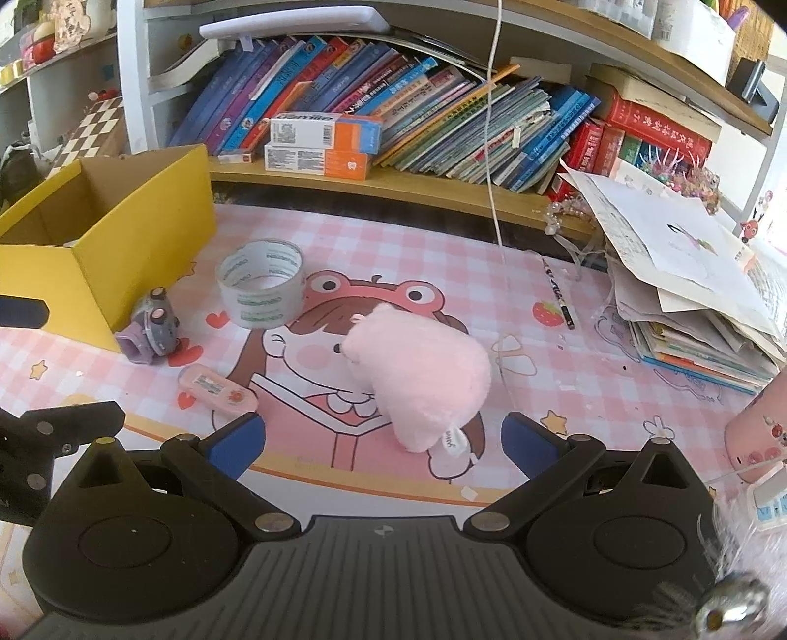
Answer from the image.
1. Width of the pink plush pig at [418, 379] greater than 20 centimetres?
nope
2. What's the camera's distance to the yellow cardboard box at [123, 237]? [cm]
approx. 24.6 centimetres
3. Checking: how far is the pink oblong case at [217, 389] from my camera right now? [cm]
approx. 24.4 centimetres
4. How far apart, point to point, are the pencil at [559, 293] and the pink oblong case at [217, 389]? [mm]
approx. 364 millimetres
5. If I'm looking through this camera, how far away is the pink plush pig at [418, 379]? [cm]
approx. 21.5 centimetres
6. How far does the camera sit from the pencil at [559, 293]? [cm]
approx. 38.8 centimetres
